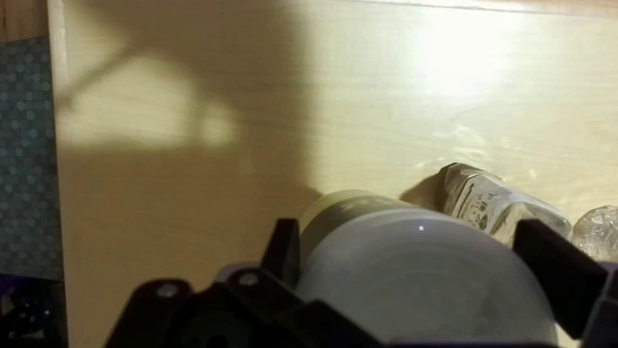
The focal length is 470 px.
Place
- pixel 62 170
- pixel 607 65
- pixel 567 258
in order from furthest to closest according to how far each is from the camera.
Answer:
pixel 62 170, pixel 607 65, pixel 567 258

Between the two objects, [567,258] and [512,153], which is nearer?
[567,258]

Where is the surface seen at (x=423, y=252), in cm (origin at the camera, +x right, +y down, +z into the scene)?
(3.5, 2.4, 14.0)

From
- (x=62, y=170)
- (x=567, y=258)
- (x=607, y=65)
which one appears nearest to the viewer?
(x=567, y=258)

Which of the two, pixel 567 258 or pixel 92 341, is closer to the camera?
pixel 567 258

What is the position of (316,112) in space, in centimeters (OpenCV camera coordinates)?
(0.8, -6.4, 48.8)

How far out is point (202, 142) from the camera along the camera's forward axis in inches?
19.69

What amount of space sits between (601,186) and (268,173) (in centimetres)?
35.3

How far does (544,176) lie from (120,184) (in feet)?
1.483

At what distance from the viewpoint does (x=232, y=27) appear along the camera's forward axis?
1.568 feet

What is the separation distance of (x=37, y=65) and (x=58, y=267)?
346 millimetres

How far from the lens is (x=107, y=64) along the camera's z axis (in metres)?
0.490

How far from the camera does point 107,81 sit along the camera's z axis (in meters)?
0.493

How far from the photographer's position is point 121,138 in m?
0.503

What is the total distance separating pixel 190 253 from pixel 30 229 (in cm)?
46.9

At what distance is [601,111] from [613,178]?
0.238ft

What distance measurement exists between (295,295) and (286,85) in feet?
1.297

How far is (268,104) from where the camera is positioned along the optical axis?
490mm

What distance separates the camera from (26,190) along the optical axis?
81.4 cm

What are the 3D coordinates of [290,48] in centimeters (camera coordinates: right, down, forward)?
(-1.9, -12.7, 47.8)

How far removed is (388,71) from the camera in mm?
477

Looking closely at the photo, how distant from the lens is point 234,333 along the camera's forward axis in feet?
0.370

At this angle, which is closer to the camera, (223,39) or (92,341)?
(223,39)
